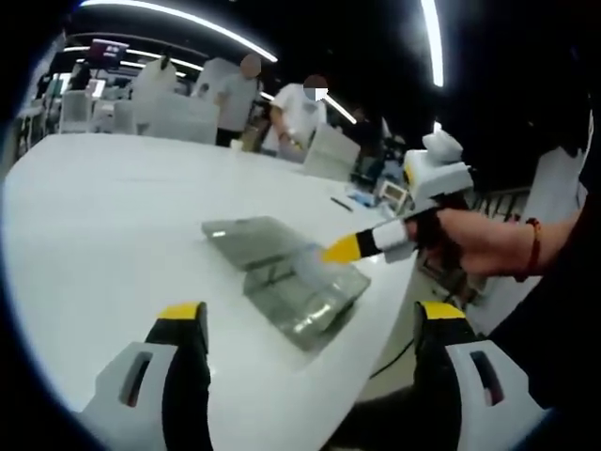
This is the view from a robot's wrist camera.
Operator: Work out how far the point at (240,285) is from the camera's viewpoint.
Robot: 9.8in
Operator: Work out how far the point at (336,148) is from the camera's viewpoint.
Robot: 57.0in
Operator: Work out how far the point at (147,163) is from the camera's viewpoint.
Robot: 17.7in
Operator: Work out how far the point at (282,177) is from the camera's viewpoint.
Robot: 37.3in
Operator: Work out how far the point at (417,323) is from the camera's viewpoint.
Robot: 3.6in
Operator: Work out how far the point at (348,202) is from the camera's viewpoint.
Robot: 40.8in
